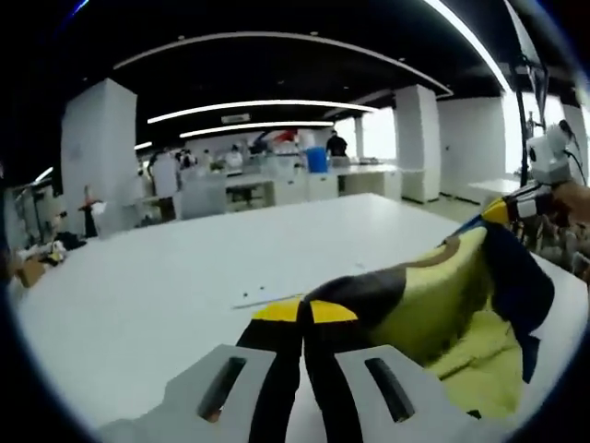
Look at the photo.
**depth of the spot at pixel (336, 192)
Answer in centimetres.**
244.6 centimetres.

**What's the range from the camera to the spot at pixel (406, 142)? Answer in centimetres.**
379.9 centimetres.

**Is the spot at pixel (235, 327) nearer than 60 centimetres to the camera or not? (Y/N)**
Y.

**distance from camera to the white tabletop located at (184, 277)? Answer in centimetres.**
35.9 centimetres.

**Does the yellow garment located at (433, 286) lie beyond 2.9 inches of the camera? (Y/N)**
Y.

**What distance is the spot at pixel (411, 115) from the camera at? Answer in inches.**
133.3 inches.

